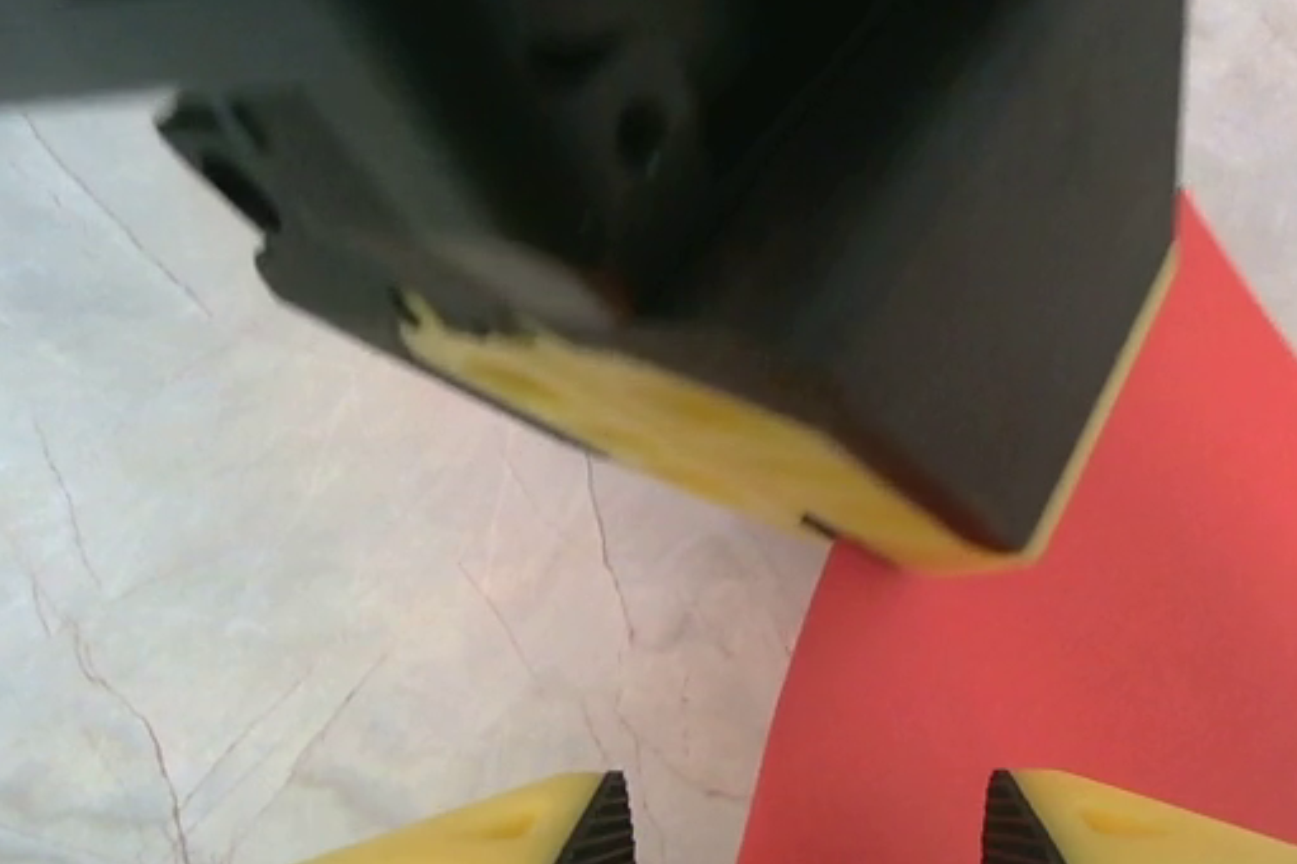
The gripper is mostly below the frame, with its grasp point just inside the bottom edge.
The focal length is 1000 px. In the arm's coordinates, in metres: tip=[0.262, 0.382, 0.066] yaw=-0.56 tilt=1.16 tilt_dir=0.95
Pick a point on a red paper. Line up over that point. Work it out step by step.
Red paper: pixel (1110, 675)
Going straight down, the gripper lands at: (809, 822)
Error right in the image ≈ 0.052 m
Error up in the image ≈ 0.038 m
Image right, in the arm's axes = (cos(yaw), sin(yaw)) = (cos(-0.56), sin(-0.56)) = (0.847, -0.531)
Image up, in the arm's axes = (-sin(yaw), cos(yaw)) = (0.531, 0.847)
Move = error right × image right + error up × image up = 0.052 × (0.847, -0.531) + 0.038 × (0.531, 0.847) = (0.064, 0.005) m
Goal = tip + move = (0.262, 0.382) + (0.064, 0.005) = (0.326, 0.387) m
Distance to move = √(0.064² + 0.005²) = 0.064 m
Lined up before moving (within 0.02 m)? 0.064 ≥ 0.02, so no
